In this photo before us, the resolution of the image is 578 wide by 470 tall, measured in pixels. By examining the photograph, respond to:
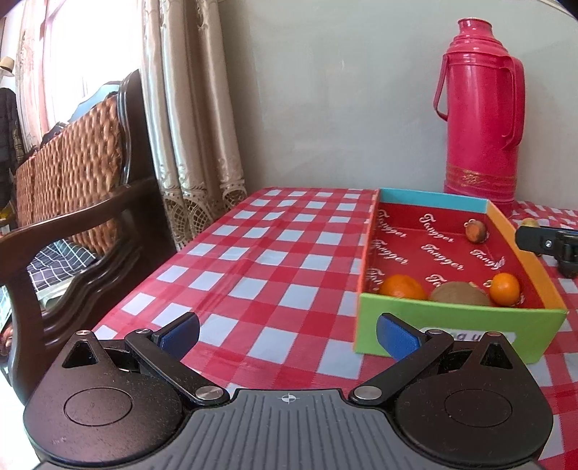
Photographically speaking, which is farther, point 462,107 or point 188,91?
point 188,91

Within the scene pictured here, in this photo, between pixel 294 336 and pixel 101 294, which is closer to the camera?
pixel 294 336

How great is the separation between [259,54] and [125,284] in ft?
2.130

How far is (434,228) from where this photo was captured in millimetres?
344

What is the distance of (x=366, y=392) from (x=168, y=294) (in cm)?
26.8

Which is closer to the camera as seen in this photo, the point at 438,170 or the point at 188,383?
the point at 188,383

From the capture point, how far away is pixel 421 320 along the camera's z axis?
0.498ft

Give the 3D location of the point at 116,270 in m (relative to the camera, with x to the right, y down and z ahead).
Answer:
(-0.433, 0.053, 0.581)

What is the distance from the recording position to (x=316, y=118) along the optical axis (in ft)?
1.807

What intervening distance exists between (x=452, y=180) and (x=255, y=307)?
0.406 m

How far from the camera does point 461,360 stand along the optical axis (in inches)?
3.03

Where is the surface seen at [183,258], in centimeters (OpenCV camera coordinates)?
(-14.4, 1.2, 35.3)

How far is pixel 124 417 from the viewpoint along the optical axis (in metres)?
0.045

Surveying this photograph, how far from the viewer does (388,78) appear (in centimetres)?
45.4

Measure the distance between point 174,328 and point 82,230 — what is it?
0.511m

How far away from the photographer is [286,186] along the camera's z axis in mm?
654

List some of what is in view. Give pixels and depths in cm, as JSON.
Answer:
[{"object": "wooden wicker chair", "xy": [73, 203], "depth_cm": 70.9}, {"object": "kiwi", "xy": [459, 291], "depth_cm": 17.2}, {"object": "box", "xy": [456, 324], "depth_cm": 14.3}, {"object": "brown fruit", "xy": [475, 230], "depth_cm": 29.6}]

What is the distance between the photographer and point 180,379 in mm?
65
